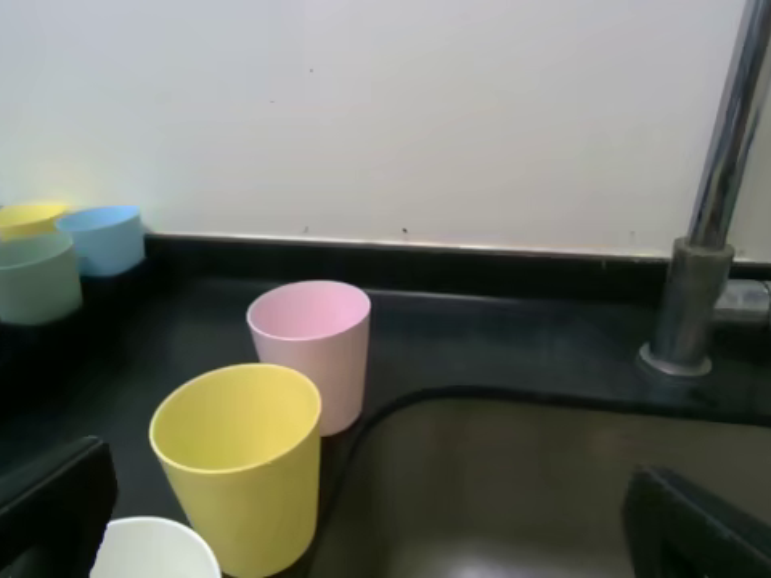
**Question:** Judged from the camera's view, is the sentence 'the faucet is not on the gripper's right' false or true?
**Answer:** False

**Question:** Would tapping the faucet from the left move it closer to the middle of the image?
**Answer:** No

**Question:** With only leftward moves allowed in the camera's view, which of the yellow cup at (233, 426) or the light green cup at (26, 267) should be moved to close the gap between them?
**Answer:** The yellow cup

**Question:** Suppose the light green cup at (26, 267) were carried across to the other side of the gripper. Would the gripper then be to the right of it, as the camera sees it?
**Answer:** No

